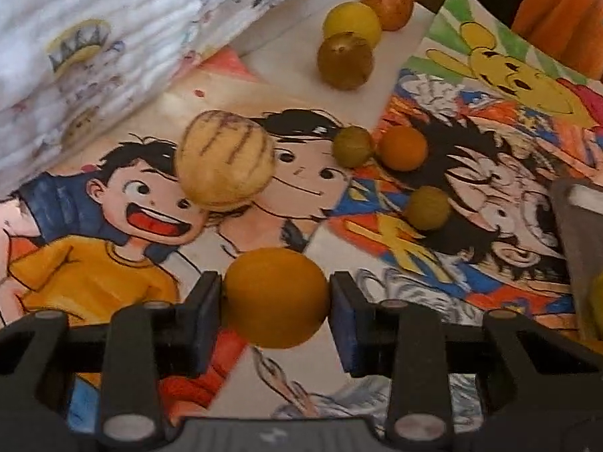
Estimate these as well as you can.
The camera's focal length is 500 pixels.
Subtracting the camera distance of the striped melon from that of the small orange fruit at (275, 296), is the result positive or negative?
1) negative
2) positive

1

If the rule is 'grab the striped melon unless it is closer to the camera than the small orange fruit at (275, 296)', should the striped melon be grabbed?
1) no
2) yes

2

